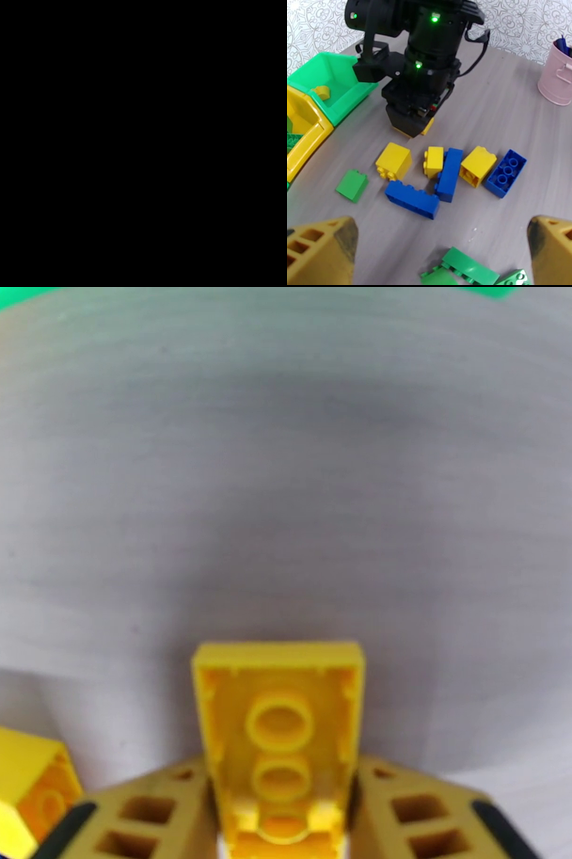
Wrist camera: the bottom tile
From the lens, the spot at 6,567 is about 3.2 inches away.
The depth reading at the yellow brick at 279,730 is 2.8 inches.
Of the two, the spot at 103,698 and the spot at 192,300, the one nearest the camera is the spot at 192,300.
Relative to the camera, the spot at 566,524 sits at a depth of 3.0 inches.
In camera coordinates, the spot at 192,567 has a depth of 3.1 inches.
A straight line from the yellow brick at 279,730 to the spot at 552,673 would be 2.9 inches long.
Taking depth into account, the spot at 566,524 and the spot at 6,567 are 5.5 inches apart.
